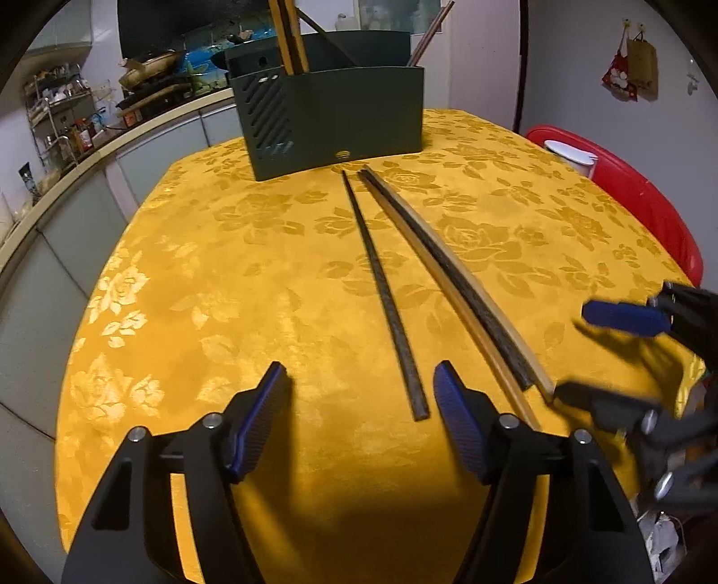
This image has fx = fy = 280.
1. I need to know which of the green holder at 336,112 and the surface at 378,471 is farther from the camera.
Farther: the green holder at 336,112
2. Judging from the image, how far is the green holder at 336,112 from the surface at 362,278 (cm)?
About 20.5 cm apart.
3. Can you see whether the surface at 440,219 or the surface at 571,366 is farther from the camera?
The surface at 440,219 is further away.
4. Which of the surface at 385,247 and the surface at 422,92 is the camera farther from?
It would be the surface at 422,92.
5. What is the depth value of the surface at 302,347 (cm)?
Roughly 14.0 cm from the viewpoint.
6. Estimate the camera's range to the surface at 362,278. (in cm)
Approximately 16.9 cm.
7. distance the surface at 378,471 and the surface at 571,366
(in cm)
11.8 cm or so.
